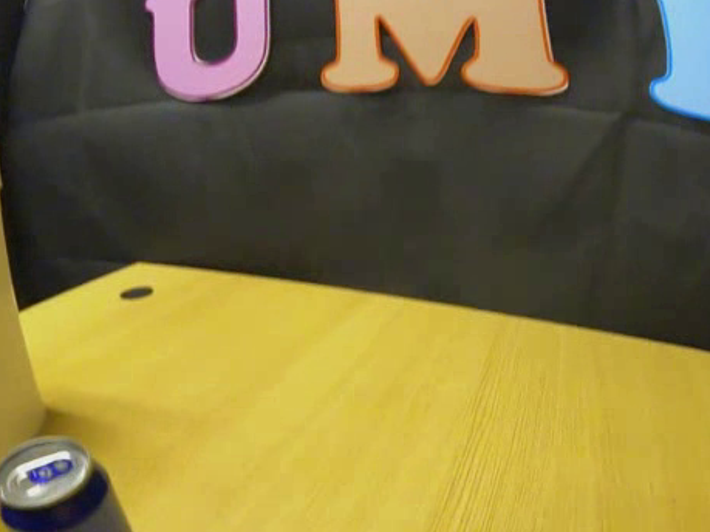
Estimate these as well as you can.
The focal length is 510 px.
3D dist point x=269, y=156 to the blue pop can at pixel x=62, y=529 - 30.2 inches
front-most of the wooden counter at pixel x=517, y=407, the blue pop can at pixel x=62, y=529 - the blue pop can
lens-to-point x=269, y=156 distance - 33.2 inches
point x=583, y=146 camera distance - 25.6 inches
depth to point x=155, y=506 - 11.0 inches
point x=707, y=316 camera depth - 24.0 inches
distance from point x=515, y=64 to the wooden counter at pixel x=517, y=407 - 21.3 inches
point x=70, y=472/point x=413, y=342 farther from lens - point x=413, y=342
